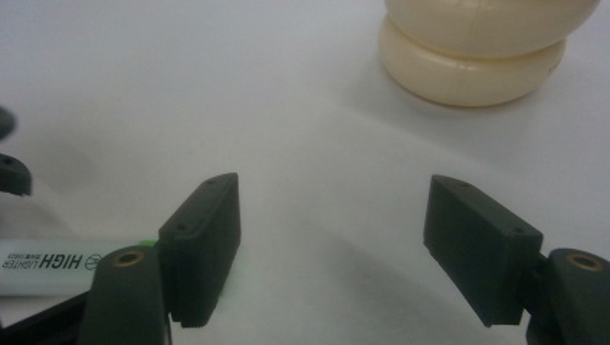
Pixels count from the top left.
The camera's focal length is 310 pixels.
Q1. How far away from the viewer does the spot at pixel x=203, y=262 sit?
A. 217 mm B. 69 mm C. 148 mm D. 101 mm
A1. B. 69 mm

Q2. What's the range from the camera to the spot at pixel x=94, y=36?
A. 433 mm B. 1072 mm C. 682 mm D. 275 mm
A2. D. 275 mm

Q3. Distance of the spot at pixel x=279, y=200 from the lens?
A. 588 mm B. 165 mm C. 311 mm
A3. B. 165 mm

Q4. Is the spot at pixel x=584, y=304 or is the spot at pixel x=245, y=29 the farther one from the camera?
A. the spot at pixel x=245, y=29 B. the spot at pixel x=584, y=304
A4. A. the spot at pixel x=245, y=29

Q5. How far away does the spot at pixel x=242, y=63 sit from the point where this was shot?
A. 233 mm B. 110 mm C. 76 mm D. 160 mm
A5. A. 233 mm

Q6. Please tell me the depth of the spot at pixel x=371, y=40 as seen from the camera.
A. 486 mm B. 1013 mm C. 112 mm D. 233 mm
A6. D. 233 mm

